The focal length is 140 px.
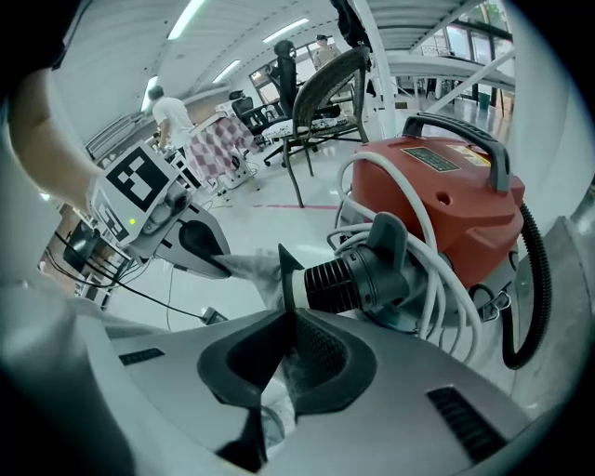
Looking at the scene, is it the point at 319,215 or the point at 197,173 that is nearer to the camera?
the point at 319,215

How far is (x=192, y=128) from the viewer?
673mm

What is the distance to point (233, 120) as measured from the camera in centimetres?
78.9

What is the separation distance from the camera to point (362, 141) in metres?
0.505

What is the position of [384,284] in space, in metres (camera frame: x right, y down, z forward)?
(0.071, 0.038, 0.099)

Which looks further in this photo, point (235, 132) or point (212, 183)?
point (212, 183)

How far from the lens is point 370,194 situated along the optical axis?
0.127 m

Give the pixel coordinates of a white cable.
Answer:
(432, 273)

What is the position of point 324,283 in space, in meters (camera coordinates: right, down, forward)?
(0.025, 0.039, 0.116)

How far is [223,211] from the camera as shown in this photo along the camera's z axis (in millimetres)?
1131

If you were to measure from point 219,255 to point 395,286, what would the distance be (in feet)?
0.705

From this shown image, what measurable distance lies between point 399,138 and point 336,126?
0.450 meters

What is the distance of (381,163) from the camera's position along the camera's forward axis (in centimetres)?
9.9

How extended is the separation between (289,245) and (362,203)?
545mm

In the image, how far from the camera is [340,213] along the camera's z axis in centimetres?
24.3

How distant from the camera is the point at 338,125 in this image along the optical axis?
18.51 inches

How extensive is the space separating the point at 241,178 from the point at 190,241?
1.341 m

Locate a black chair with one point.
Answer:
[325, 94]

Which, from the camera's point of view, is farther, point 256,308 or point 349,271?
point 256,308

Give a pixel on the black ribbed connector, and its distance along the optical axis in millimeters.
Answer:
(358, 274), 108 millimeters
